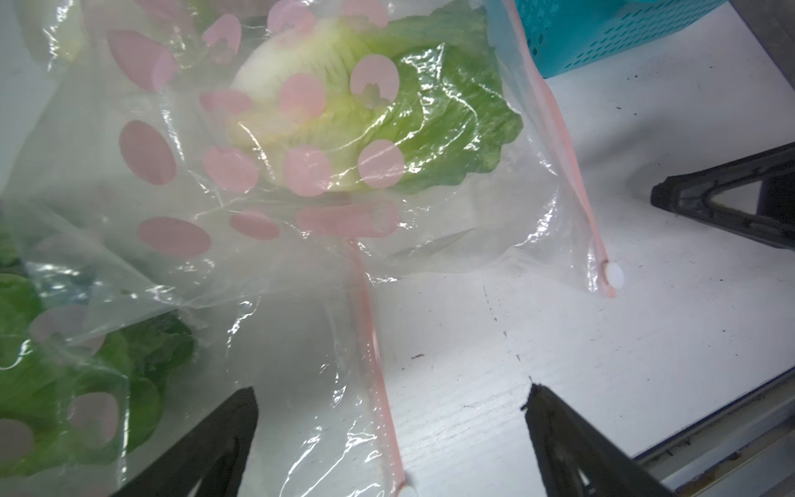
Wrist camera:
1. What lateral offset separates the pink zip strip at x=379, y=387 from the gripper's fingertips? Tell me briefly.
I'd say 0.010 meters left.
2. gripper pushed 0.031 meters where it points... still short of the pink zip strip at x=379, y=387? Write 1 for yes and 0 for no.
1
